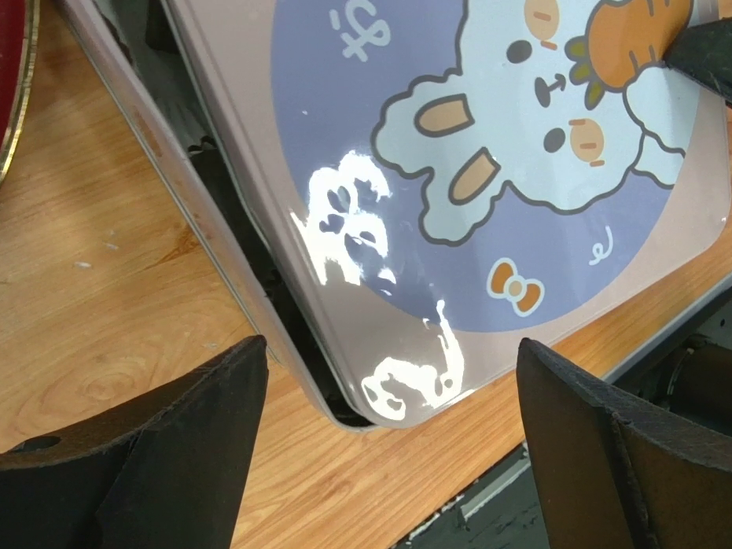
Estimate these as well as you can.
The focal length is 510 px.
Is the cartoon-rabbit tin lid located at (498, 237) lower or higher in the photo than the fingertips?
In the photo, the cartoon-rabbit tin lid located at (498, 237) appears higher than the fingertips.

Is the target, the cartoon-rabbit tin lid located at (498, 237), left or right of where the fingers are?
Horizontally, the cartoon-rabbit tin lid located at (498, 237) is offset from the gripper to the right.

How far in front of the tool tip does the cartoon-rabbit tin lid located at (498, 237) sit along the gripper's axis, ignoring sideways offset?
The approach depth from the fingertips to the cartoon-rabbit tin lid located at (498, 237) is about 1.6 in.

